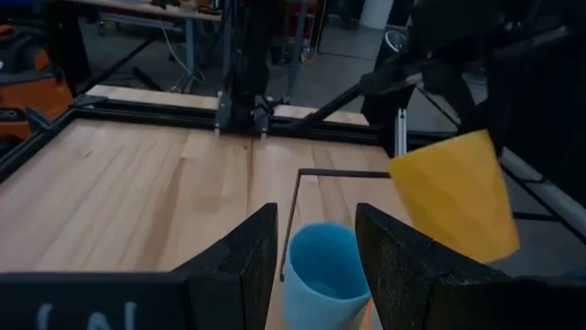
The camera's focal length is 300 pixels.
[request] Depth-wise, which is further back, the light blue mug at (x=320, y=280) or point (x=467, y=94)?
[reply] The light blue mug at (x=320, y=280) is deeper.
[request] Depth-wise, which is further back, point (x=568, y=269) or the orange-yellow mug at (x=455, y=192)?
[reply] Point (x=568, y=269) is deeper.
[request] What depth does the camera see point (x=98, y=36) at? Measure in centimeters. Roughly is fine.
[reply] Roughly 387 cm.
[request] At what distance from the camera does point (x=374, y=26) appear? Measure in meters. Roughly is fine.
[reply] I'd say 5.09 m.
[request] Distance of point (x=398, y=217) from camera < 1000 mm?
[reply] Yes
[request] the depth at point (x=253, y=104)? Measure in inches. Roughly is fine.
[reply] The camera is 27 in from point (x=253, y=104).
